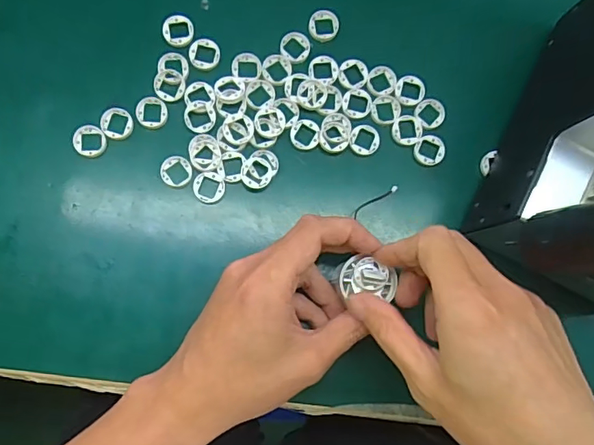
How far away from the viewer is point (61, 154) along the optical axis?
0.35 meters

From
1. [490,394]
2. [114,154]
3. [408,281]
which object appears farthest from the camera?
[114,154]

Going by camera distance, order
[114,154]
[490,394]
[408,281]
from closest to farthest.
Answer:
[490,394]
[408,281]
[114,154]

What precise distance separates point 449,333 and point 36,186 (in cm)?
28.2

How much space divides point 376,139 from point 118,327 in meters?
0.22

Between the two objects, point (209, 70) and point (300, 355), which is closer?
point (300, 355)

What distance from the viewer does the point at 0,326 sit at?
325 millimetres

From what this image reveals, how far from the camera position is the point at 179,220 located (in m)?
0.35

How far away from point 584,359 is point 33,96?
441 mm

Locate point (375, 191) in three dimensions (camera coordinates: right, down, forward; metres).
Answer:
(0.056, -0.022, 0.366)

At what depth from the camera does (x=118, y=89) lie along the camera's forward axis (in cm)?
36.0

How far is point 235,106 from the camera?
1.192 ft

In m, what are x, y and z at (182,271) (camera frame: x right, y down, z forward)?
(-0.079, 0.034, 0.346)

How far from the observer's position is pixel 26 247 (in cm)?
33.5

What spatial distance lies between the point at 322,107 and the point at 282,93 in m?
0.03

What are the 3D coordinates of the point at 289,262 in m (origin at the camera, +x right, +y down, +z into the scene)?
(-0.004, 0.022, 0.279)

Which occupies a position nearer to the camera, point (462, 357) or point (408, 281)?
point (462, 357)

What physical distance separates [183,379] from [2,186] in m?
0.19

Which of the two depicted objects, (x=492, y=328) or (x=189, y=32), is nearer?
(x=492, y=328)

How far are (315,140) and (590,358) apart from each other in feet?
0.84

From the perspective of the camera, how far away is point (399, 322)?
0.928 feet

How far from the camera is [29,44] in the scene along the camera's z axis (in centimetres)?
36.4

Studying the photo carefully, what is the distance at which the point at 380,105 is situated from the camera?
37.8 centimetres
